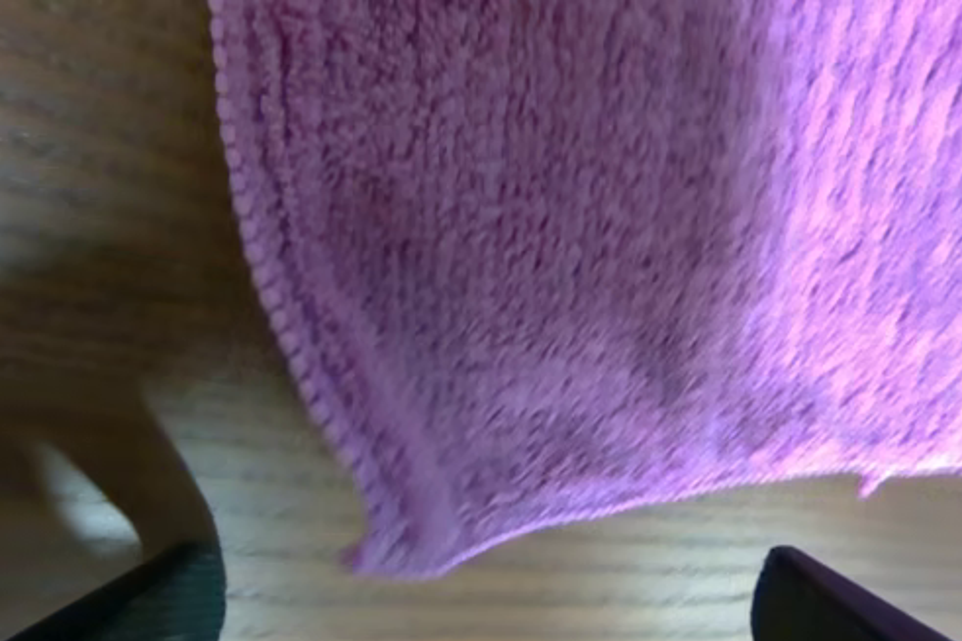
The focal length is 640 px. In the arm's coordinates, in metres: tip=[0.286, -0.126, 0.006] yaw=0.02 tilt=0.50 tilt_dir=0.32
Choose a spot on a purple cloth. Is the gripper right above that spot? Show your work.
Purple cloth: pixel (676, 244)
Where the gripper would land: (436, 530)
Gap right in the image ~ 0.045 m
Gap up in the image ~ 0.046 m
Image right, in the arm's axes = (cos(yaw), sin(yaw)) = (cos(0.02), sin(0.02)) = (1.000, 0.020)
Image up, in the arm's axes = (-sin(yaw), cos(yaw)) = (-0.020, 1.000)
Move = gap right * image right + gap up * image up = 0.045 * (1.000, 0.020) + 0.046 * (-0.020, 1.000) = (0.044, 0.047) m
Target = tip + move = (0.286, -0.126) + (0.044, 0.047) = (0.330, -0.079) m
Length of the move = sqrt(0.044**2 + 0.047**2) = 0.064 m
Lined up (within 0.02 m)? 0.064 >= 0.02, so no
